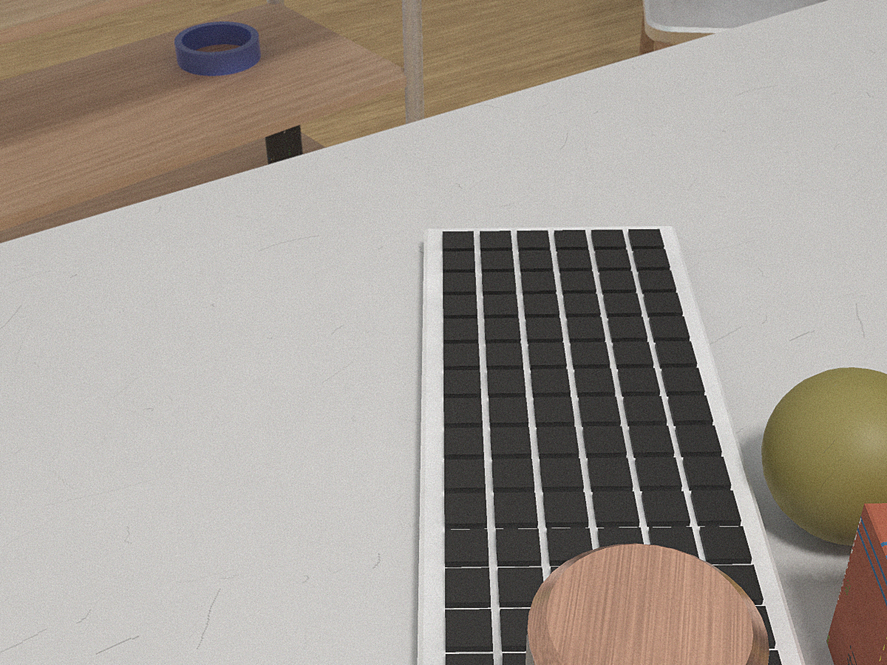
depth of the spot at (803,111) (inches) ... 29.8
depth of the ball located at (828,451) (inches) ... 16.8
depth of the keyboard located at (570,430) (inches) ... 19.4
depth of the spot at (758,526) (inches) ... 17.8
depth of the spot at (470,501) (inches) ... 18.1
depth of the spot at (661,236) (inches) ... 24.0
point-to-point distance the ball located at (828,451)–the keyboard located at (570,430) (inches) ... 4.2
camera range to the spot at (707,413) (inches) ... 19.7
